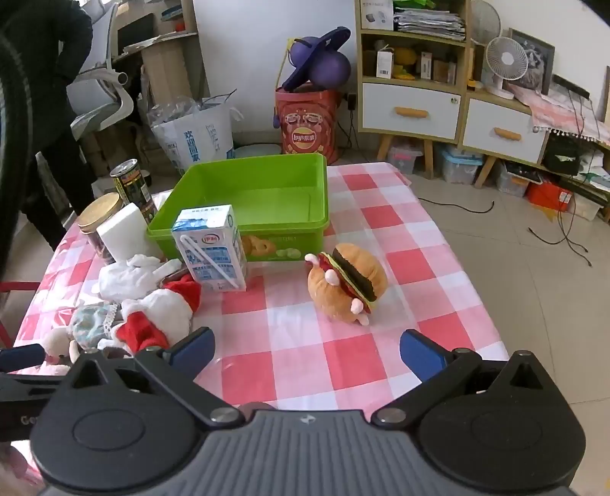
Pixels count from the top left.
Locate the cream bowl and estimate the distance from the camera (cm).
Not visible

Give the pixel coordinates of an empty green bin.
252,198

